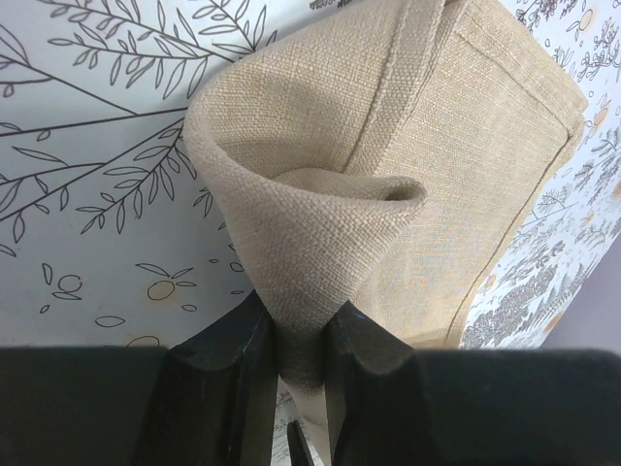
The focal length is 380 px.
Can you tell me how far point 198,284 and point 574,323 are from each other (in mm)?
615

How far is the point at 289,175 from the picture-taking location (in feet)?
0.412

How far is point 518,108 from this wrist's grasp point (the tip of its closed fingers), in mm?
137

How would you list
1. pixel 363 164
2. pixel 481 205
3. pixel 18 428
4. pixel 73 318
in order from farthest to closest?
pixel 481 205, pixel 363 164, pixel 73 318, pixel 18 428

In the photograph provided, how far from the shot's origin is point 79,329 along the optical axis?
4.47 inches

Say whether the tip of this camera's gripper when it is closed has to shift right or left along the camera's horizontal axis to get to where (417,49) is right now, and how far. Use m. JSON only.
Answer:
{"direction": "right", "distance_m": 0.036}

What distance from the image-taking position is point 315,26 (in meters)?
0.104

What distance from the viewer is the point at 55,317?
10.7cm

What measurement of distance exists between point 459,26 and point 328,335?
0.385 feet

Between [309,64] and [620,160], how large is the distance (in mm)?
338

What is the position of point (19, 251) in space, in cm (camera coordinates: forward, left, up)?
(9.3, 7.0, -0.4)

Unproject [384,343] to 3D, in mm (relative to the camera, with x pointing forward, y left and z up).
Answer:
(81, -17, -23)

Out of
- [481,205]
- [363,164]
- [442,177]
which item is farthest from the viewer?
[481,205]

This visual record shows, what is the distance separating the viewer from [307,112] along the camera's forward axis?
113mm

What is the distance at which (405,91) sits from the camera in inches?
4.69

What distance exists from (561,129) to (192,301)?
0.223 meters

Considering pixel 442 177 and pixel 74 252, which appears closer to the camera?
pixel 74 252

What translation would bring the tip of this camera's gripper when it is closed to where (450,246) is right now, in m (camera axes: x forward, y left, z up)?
(0.068, -0.086, 0.013)

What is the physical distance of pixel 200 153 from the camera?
9.0 centimetres

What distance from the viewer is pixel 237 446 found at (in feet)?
0.199

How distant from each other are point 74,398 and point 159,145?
0.260 ft

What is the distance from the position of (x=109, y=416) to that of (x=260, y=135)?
9.4cm

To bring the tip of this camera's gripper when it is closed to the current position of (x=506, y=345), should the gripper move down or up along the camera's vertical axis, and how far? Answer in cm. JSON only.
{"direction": "down", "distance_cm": 10.6}

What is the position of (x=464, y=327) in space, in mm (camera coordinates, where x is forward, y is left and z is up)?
(289, -123, -70)

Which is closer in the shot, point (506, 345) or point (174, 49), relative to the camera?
point (174, 49)

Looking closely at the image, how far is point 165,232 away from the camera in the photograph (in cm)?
11.3

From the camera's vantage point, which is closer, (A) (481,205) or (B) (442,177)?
(B) (442,177)
